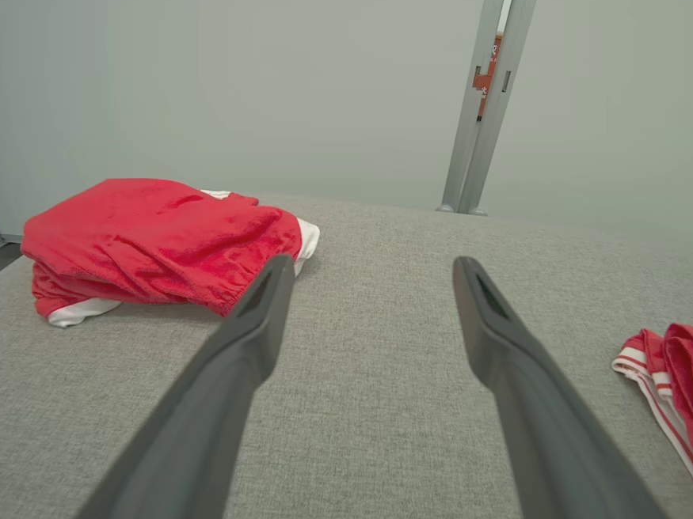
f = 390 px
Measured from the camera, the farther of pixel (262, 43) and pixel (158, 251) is pixel (262, 43).
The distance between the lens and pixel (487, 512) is 7.1 inches.
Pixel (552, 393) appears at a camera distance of 2.6 inches.
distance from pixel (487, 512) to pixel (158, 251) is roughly 9.5 inches
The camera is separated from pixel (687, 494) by 7.3 inches.
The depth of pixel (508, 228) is 16.5 inches.
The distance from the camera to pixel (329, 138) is 28.2 inches.
